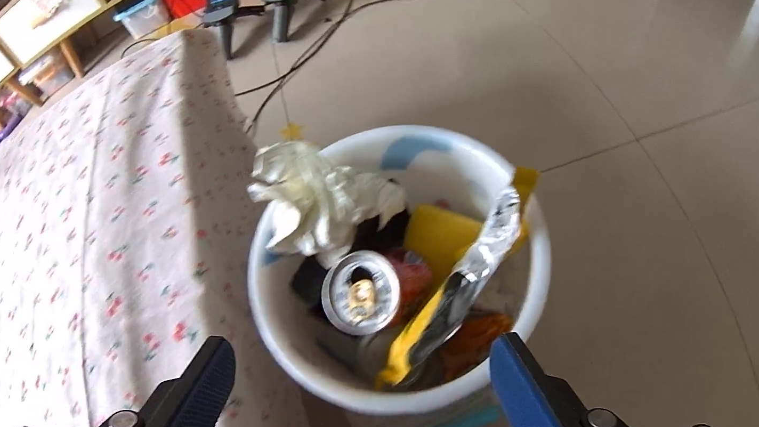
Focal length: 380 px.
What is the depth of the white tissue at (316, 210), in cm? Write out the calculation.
Physical span ≈ 6.1 cm
Edges: (297, 252), (337, 166)
Span in pixels = sqrt((337 - 297)^2 + (252 - 166)^2) = 95 px
Depth = focal length * physical span / span in pixels = 380 * 6.1 / 95 = 24.4 cm
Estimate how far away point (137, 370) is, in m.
0.21
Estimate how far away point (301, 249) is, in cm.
24.3
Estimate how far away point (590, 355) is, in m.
0.41
